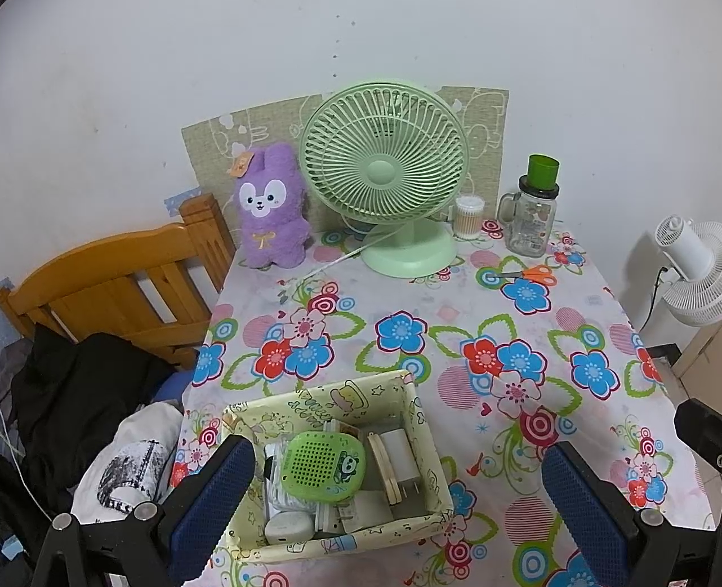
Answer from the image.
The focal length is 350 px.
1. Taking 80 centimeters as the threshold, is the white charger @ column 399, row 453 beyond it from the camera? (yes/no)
no
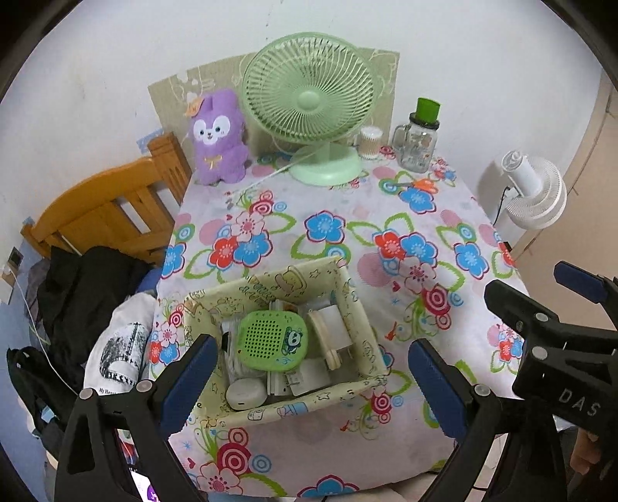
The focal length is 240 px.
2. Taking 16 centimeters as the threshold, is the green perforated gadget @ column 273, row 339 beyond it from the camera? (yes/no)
yes
